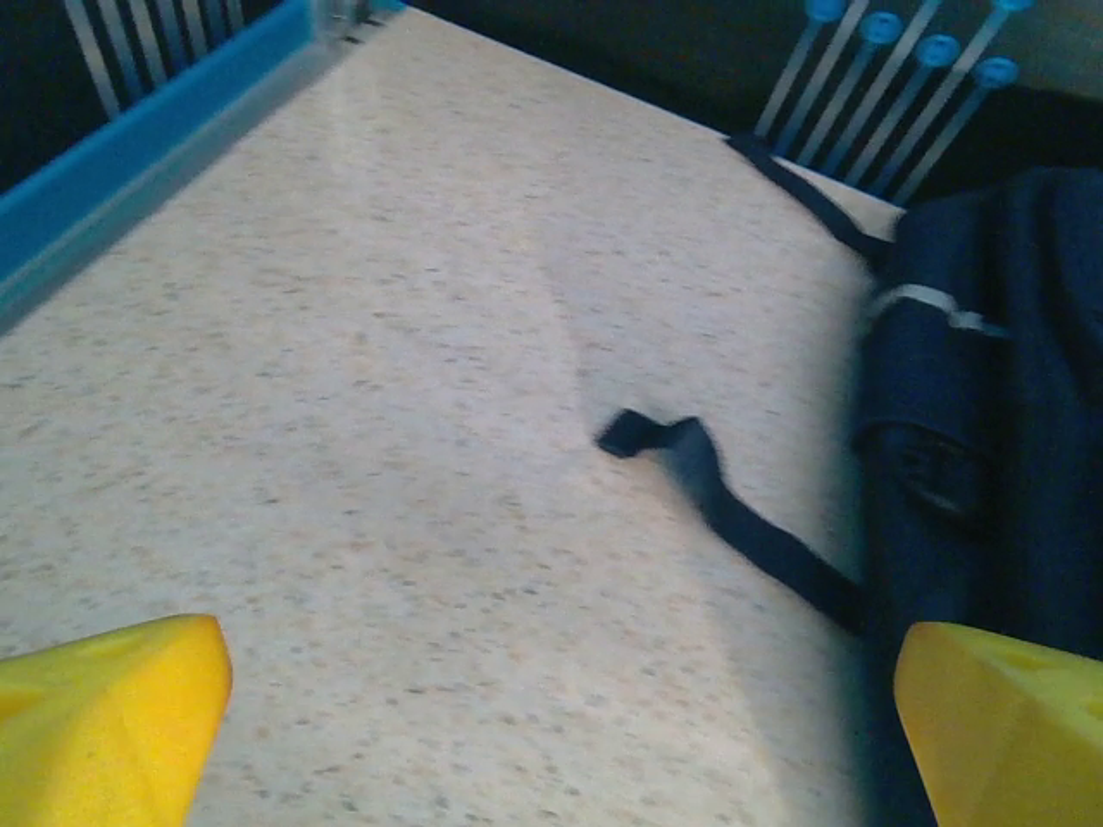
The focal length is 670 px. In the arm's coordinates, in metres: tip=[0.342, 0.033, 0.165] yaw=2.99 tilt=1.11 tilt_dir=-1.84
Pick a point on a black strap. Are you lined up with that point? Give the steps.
Black strap: pixel (733, 514)
Where the gripper would land if it went straight down: (452, 788)
Offset right in the picture ≈ 0.109 m
Offset up in the picture ≈ 0.109 m
Picture right, in the arm's axes = (cos(yaw), sin(yaw)) = (cos(2.99), sin(2.99)) = (-0.989, 0.151)
Picture up, in the arm's axes = (-sin(yaw), cos(yaw)) = (-0.151, -0.989)
Move = offset right * picture right + offset up * picture up = 0.109 * (-0.989, 0.151) + 0.109 * (-0.151, -0.989) = (-0.124, -0.091) m
Target = tip + move = (0.342, 0.033) + (-0.124, -0.091) = (0.218, -0.058) m
Length of the move = sqrt((-0.124)^2 + (-0.091)^2) = 0.154 m
Lined up (within 0.02 m)? 0.154 >= 0.02, so no
